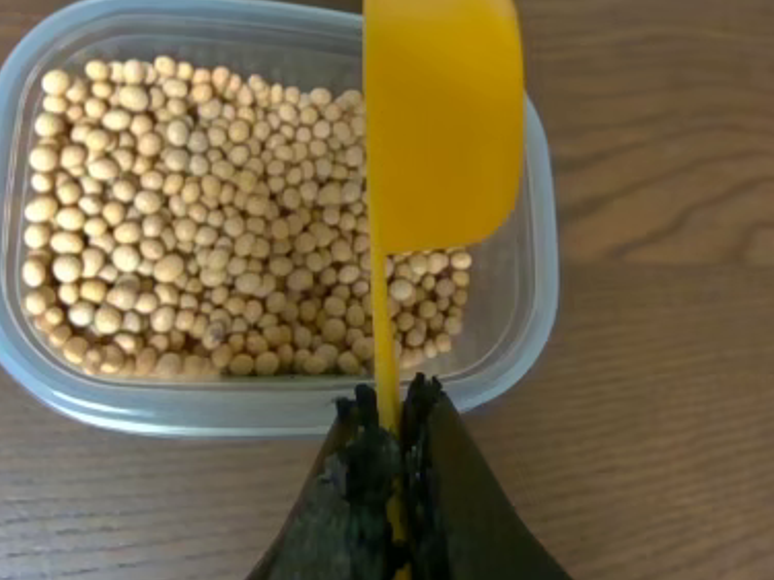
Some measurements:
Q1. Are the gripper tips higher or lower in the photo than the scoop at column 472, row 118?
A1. lower

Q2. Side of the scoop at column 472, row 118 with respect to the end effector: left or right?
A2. right

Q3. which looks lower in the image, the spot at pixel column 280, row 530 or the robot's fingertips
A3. the spot at pixel column 280, row 530

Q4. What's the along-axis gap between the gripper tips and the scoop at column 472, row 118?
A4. 4.1 cm

